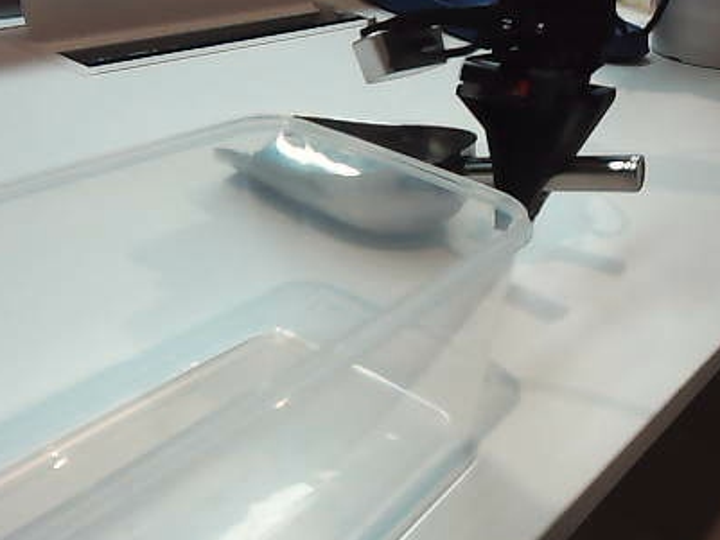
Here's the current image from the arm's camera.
The distance between the camera and the grey strip seen at 175,2 comes out to 83.1 cm.
Between the spot at pixel 453,313 and the metal ice scoop seen at 347,183, the one that comes first in depth is the spot at pixel 453,313.
Seen from the camera, the spot at pixel 467,165 lies at a depth of 46.5 cm.
The range from the camera to the white table seen at 650,307 is 45.0 cm.
